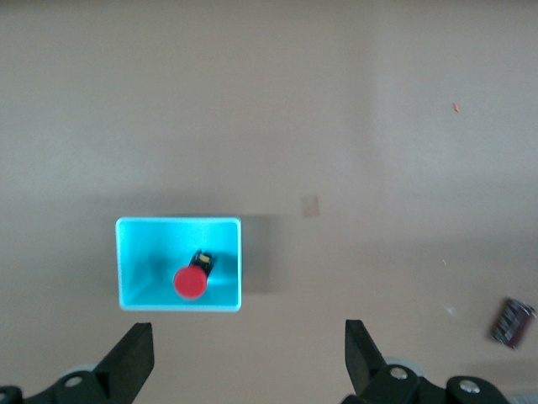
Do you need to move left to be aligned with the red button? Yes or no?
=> Yes.
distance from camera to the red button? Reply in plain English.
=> The depth of the red button is 0.37 meters.
